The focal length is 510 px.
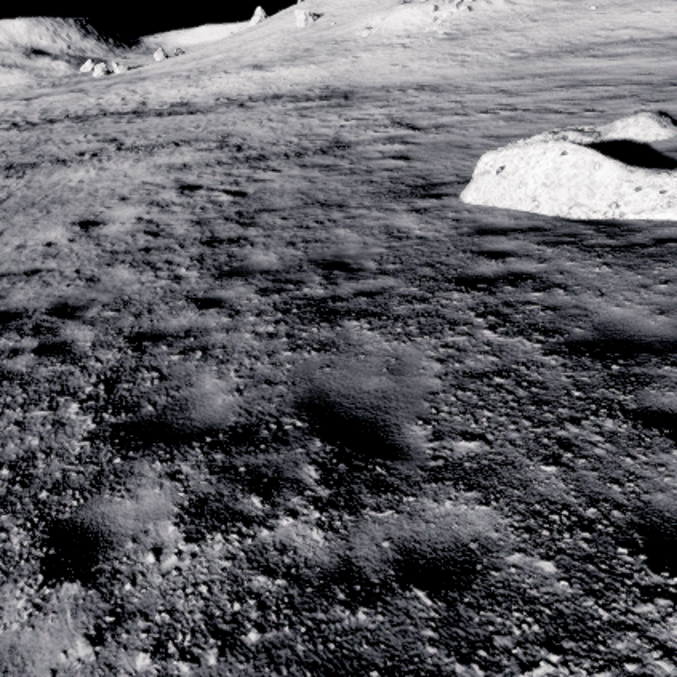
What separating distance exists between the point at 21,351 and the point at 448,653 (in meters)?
6.42

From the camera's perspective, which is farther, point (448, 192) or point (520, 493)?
point (448, 192)

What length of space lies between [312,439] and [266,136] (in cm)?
1949

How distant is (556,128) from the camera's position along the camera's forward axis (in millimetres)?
14088

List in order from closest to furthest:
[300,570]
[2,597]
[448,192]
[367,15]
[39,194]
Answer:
[300,570], [2,597], [448,192], [39,194], [367,15]

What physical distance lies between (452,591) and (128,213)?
1304cm

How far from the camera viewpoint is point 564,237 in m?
7.22

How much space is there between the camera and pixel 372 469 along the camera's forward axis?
3687 mm

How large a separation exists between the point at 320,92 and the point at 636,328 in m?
33.5

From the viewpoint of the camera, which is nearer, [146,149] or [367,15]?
[146,149]

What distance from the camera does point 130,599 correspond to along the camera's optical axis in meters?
3.19

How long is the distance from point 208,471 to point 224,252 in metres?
6.16

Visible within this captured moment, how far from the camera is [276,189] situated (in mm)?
13408

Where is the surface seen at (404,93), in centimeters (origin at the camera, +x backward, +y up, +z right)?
(-2757, 1403, 376)

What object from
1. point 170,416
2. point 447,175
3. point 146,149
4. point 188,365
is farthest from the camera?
point 146,149

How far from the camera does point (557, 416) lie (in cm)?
377

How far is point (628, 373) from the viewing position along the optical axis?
4.05m

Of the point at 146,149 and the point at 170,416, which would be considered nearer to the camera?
the point at 170,416

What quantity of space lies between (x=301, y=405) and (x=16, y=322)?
5.62 meters

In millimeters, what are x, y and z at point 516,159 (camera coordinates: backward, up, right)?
(-8932, 3337, 3309)

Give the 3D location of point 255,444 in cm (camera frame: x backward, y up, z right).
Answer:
(-422, -80, -63)

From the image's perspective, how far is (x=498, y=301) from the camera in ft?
18.7

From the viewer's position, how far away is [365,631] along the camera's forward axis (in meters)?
2.70
